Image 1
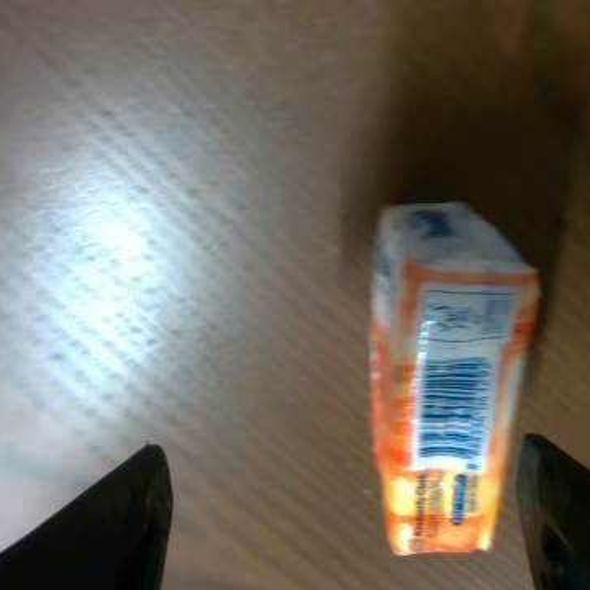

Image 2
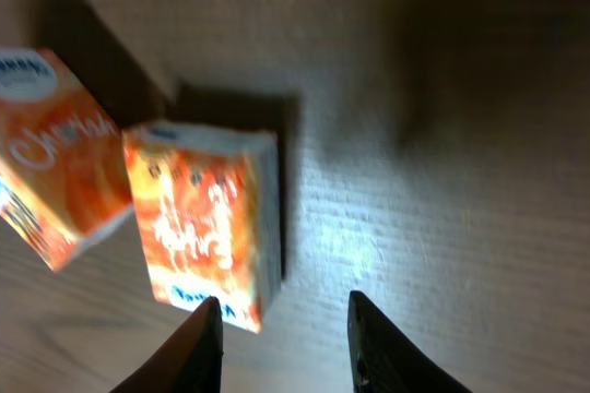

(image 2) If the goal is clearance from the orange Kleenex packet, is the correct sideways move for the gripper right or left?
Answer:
Right
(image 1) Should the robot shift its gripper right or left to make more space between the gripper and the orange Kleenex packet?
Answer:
Left
